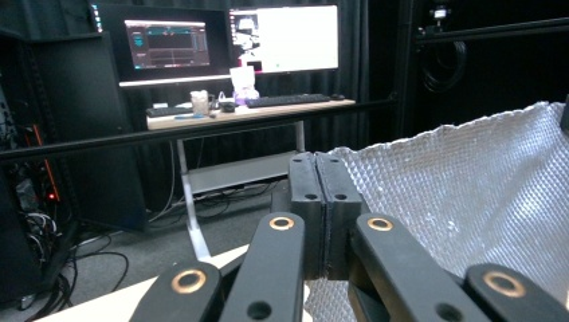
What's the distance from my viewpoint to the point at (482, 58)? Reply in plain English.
I'd say 120 cm.
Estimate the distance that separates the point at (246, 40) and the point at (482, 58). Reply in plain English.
113 cm or so.
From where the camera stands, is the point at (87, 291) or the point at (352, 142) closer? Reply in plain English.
The point at (87, 291).
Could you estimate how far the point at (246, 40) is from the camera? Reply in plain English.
Maybe 160 cm.
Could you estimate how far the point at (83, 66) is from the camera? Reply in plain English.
Maybe 137 cm.
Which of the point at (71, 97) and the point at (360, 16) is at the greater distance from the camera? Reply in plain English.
My answer is the point at (360, 16).
